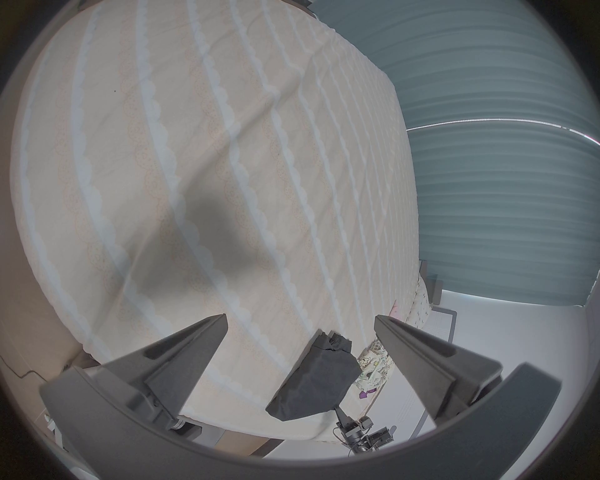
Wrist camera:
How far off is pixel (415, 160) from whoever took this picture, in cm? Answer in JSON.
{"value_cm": 109.4}
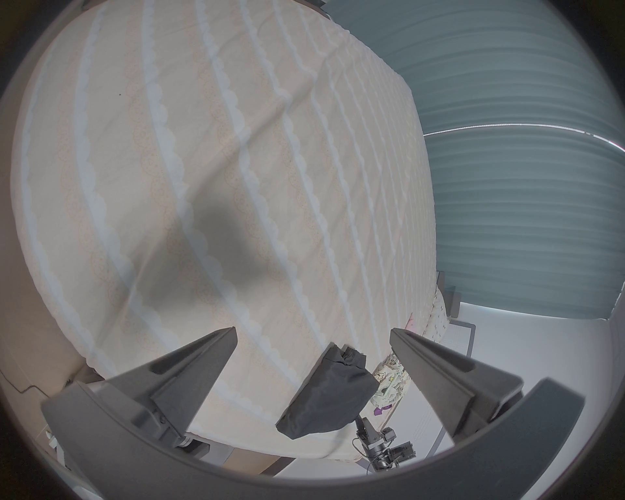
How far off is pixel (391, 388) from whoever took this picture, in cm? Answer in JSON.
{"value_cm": 44.5}
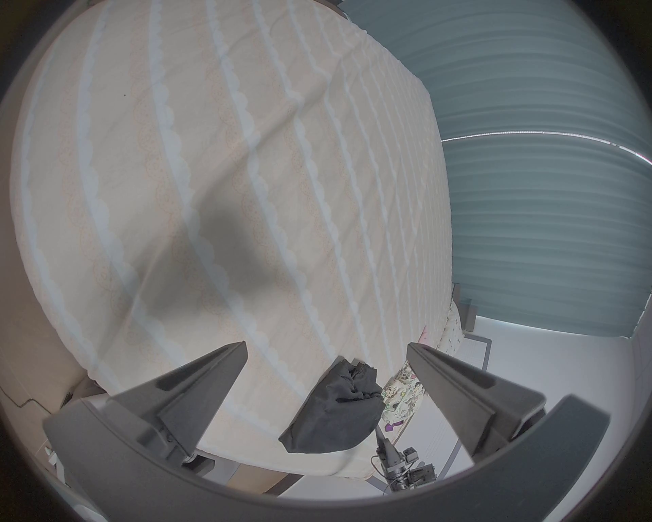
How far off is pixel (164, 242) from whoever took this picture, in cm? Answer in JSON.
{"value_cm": 11.0}
